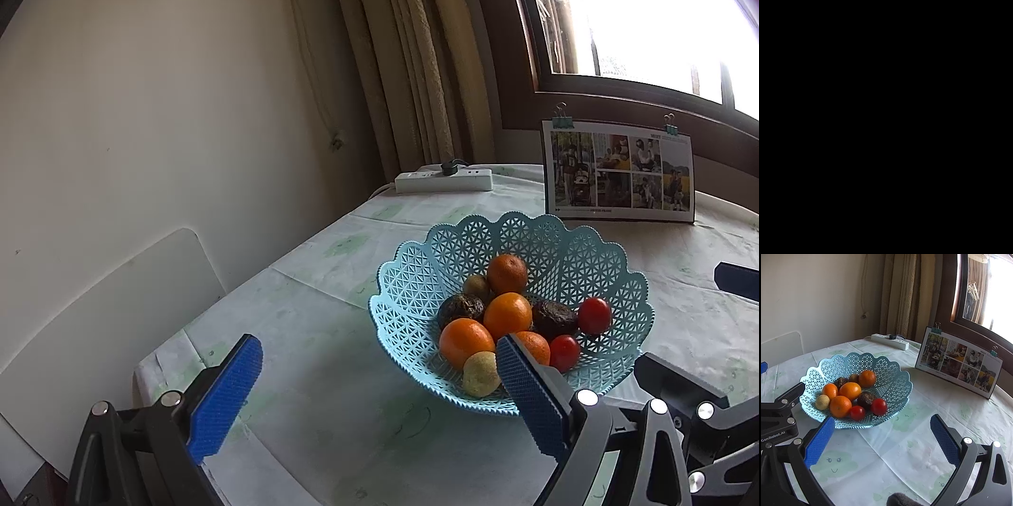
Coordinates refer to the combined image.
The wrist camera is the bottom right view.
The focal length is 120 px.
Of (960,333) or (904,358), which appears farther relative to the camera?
(960,333)

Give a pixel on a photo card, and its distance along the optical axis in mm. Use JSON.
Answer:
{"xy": [959, 364], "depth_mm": 320}

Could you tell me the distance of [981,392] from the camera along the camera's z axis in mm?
299

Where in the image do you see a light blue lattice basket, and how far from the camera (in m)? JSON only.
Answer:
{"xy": [893, 374], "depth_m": 0.270}

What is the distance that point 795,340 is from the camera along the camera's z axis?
53.1cm

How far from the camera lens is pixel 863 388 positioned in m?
0.267

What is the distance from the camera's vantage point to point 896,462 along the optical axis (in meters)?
0.145

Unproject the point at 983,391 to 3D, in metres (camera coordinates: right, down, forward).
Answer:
(0.317, 0.035, 0.297)

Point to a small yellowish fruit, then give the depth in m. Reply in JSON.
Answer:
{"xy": [822, 401], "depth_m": 0.175}

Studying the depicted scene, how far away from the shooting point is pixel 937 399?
271 millimetres

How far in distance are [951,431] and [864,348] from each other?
445mm

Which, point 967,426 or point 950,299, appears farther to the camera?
point 950,299

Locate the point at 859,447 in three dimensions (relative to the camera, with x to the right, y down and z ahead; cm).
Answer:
(-4.2, 10.4, 15.9)

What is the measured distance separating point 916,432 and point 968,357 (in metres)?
0.280

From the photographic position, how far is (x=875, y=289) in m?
0.692

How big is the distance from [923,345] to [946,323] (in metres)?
0.507

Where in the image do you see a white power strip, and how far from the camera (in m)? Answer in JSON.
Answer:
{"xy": [889, 342], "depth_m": 0.516}

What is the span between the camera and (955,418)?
0.224 m

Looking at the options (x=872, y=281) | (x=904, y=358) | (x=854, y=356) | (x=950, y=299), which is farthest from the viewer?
(x=872, y=281)

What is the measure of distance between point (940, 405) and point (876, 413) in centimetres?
16.0

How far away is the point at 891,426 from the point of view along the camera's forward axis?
7.82 inches
